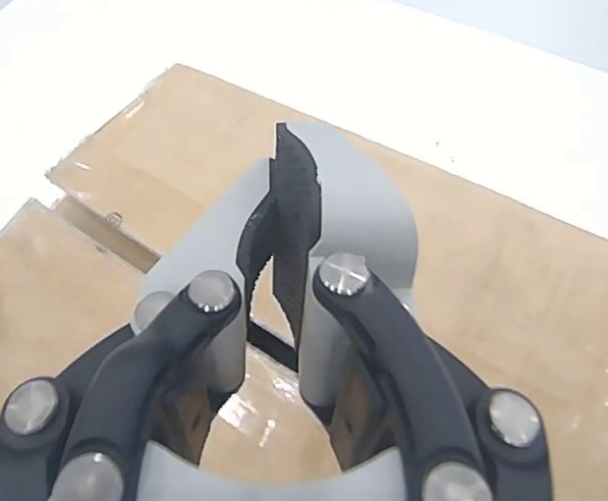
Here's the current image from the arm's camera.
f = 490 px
Q1. How long would a straight line from the spot at (73, 129) to the spot at (136, 196) be, in metres? Format: JSON
A1. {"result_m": 0.319}

Q2. What distance separates the spot at (363, 342) from the spot at (337, 334), in metres? Format: JSON
A2. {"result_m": 0.007}

Q3. distance from camera to the spot at (136, 196), in metres? Format: JSON
A3. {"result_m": 0.265}

Q4. What's the depth of the spot at (477, 410) in this frame, in metres? Format: JSON
A4. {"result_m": 0.077}

Q5. Estimate the true distance between the spot at (477, 410) and the spot at (297, 212). Report lengths in metres. Format: JSON
A5. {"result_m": 0.053}

Q6. Depth of the spot at (17, 491) from the viewer, in metres? Format: JSON
A6. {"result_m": 0.066}

Q7. From the camera, how far is the spot at (73, 129), in metres? Format: JSON
A7. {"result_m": 0.518}

Q8. Where along the depth axis is the spot at (363, 342), counting from the camera, in metres? Format: JSON
A8. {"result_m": 0.082}

